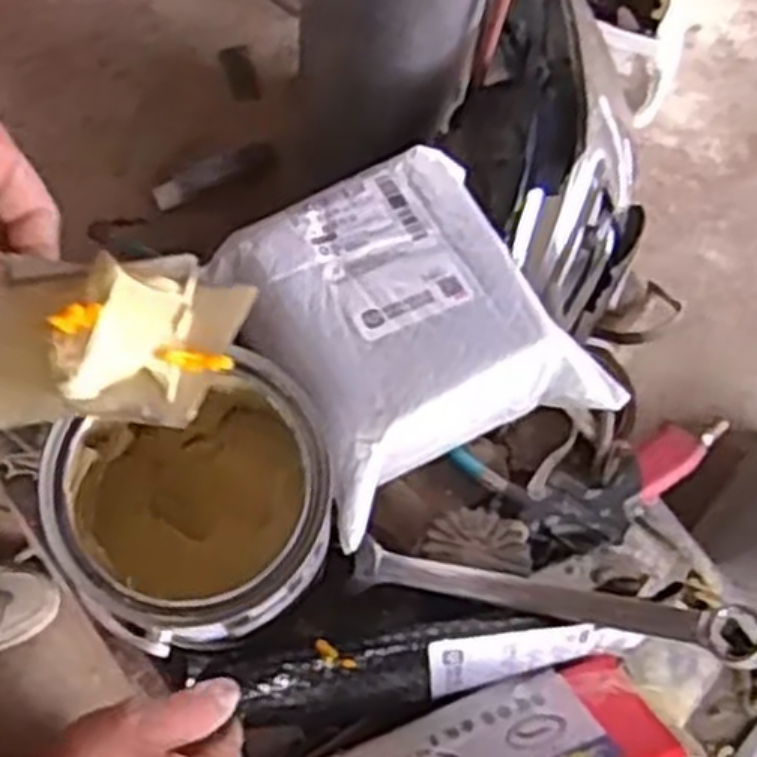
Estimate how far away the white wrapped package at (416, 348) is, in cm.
65.4
